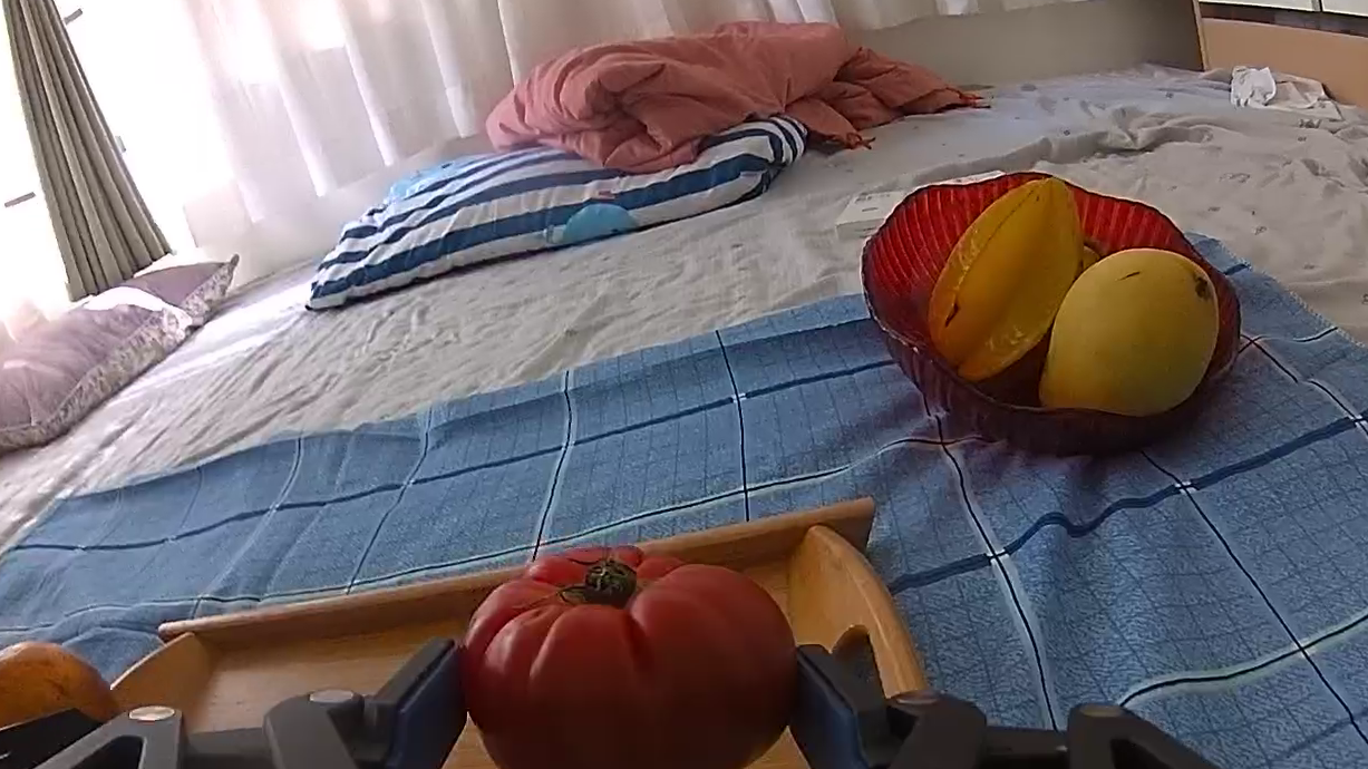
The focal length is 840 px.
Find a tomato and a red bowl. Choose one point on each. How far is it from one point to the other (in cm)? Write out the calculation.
Tomato: pixel (627, 678), depth ≈ 11.9 cm
Red bowl: pixel (905, 255), depth ≈ 46.4 cm
Offset across the image ≈ 22.3 cm
Depth offset = 46.4 - 11.9 = 34.5 cm
Straight-line distance = √(offset across the image² + depth offset²) = √(22.3² + 34.5²) = 41.1 cm
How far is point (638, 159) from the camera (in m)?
1.033
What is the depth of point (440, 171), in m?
1.301
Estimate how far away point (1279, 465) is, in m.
0.296
